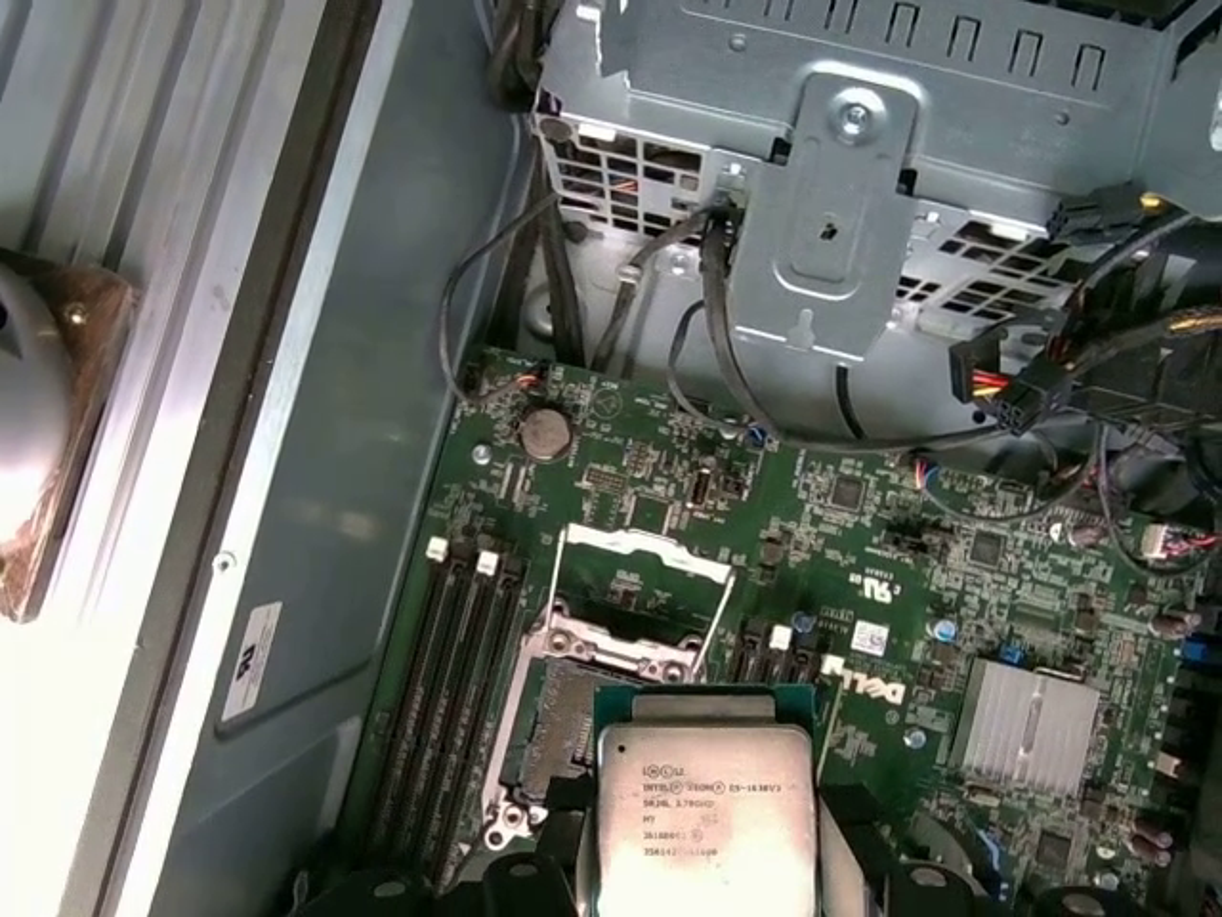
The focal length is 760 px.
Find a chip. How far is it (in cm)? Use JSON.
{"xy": [846, 488], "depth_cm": 30.1}
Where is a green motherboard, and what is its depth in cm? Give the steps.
Pixel: (919, 616)
Edges: (401, 600), (1155, 781)
Size in pixels = √((1155 − 401)² + (781 − 600)²) = 775 px
True size ≈ 30.3 cm
Distance from the camera = focal length × true size / size in pixels = 760 × 30.3 / 775 = 29.7 cm
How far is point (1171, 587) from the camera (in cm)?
29.3
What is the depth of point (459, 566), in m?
0.301
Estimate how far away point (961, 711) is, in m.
0.293
